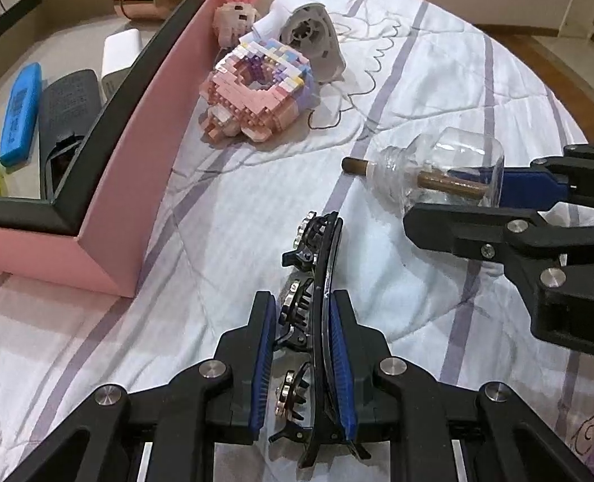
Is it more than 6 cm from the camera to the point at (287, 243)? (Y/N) Y
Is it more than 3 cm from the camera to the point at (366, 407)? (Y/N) Y
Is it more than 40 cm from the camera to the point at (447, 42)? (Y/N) N
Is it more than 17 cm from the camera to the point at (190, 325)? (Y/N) N
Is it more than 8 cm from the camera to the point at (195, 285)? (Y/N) Y
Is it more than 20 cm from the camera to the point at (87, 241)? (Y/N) N
